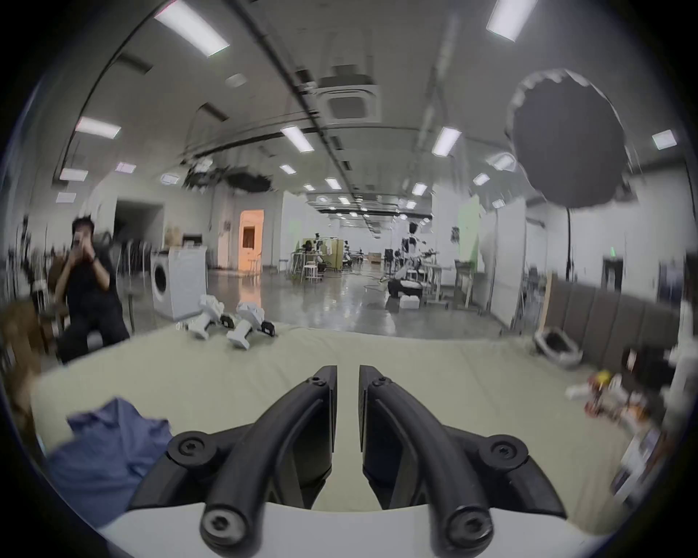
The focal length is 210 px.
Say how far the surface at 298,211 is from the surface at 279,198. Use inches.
They're about 36.3 in apart.

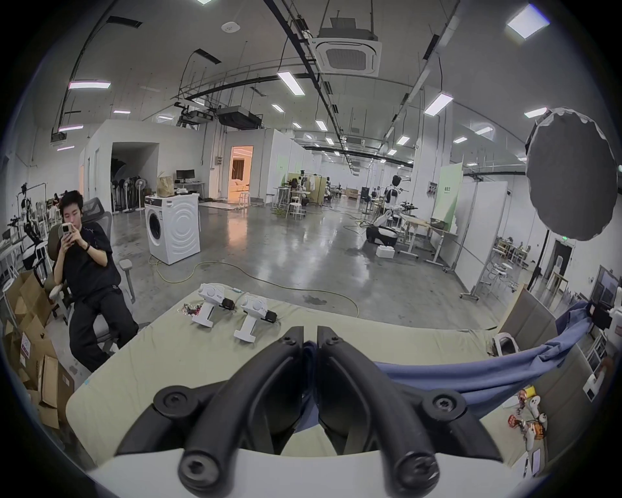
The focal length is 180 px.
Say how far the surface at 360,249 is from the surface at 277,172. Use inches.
They're about 193.1 in apart.

